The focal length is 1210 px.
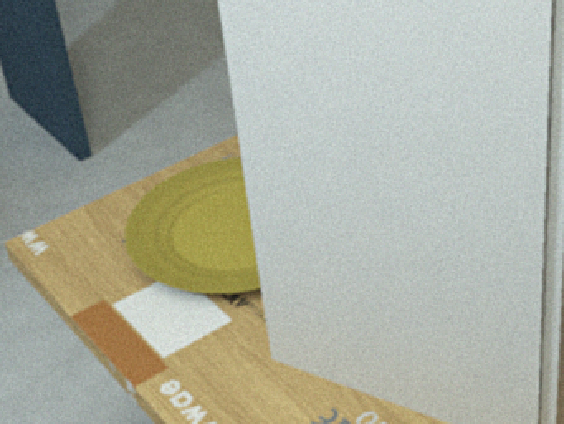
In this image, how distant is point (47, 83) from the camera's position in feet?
8.640

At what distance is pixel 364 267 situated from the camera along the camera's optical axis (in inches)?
42.11

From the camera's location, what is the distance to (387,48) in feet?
2.995

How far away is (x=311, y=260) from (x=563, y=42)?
359 mm

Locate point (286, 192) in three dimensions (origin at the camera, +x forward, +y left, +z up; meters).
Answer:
(1.069, -0.004, 0.017)

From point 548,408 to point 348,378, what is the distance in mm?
208

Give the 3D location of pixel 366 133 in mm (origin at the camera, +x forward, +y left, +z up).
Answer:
(975, -68, 64)

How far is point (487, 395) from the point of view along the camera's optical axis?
1.079 meters

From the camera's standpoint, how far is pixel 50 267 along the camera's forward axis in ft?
4.525

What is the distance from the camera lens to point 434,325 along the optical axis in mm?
1064

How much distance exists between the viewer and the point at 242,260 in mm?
1346

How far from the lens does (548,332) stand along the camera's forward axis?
100.1 cm

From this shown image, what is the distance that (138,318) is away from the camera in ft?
4.248

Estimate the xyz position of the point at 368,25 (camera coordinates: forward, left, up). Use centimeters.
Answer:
(91.1, -6.5, 14.1)
